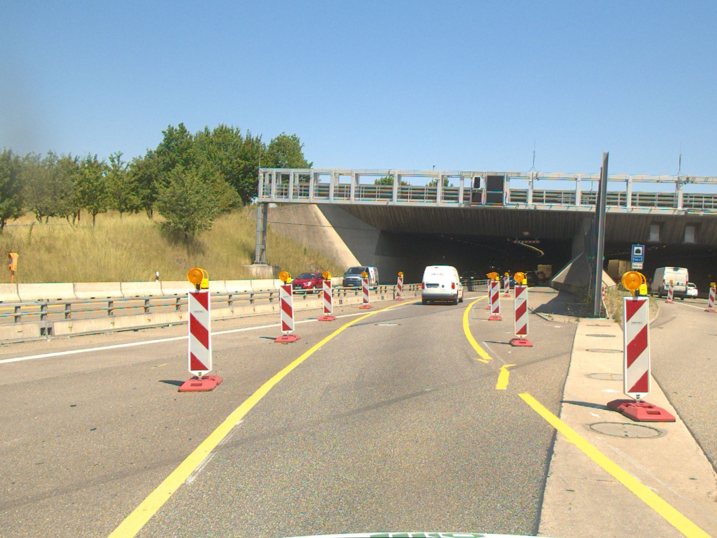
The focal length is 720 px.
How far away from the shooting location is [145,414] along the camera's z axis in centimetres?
784

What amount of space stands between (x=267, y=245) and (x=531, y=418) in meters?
63.3

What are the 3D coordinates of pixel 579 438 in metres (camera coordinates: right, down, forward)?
(2.06, 1.51, 6.68)

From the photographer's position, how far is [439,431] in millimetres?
6914

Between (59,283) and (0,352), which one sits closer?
(0,352)

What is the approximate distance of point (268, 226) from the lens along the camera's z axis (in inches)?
2922

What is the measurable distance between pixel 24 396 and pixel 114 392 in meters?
1.06

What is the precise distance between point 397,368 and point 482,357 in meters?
2.19

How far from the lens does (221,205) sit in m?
70.0

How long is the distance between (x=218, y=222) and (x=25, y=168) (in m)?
26.4

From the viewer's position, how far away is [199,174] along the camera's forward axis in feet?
220

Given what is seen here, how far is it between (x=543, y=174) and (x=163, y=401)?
5054 centimetres

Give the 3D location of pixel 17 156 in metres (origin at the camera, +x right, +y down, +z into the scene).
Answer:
(-19.33, -6.09, 41.87)

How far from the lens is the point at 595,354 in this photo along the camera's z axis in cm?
1384

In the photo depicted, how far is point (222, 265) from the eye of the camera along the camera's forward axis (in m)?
57.8

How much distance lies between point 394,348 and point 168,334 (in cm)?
635

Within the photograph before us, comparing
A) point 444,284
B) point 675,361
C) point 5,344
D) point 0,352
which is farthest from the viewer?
point 444,284

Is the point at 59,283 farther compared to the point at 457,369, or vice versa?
the point at 59,283

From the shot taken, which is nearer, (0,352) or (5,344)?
(0,352)

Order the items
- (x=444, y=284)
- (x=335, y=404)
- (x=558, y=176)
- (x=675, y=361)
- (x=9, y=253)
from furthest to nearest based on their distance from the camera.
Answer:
(x=558, y=176) → (x=9, y=253) → (x=444, y=284) → (x=675, y=361) → (x=335, y=404)

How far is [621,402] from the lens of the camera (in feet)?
27.0

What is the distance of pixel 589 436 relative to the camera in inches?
268

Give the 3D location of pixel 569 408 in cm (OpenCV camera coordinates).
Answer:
(243, 154, 827)
